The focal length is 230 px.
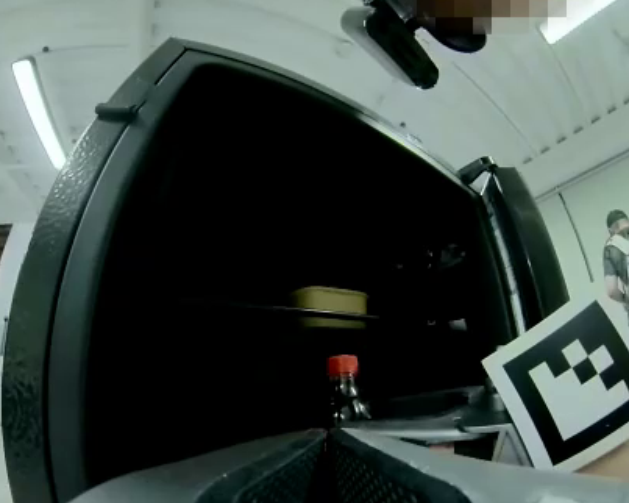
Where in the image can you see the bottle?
(344,389)

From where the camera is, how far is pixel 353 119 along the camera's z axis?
19.3 centimetres

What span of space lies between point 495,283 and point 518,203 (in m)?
0.103

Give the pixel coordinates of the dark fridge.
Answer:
(81,299)

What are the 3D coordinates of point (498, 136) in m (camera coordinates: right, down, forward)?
(1.823, -1.283, 2.002)

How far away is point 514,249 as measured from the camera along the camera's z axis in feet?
0.739

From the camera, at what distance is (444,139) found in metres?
2.167

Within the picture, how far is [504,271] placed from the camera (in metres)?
0.232

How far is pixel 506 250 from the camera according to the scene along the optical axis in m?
0.239

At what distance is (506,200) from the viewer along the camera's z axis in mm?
238

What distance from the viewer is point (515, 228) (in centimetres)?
22.3

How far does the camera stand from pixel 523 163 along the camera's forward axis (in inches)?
86.44

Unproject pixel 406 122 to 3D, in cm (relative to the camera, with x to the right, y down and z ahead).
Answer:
(82.1, -123.1, 205.9)
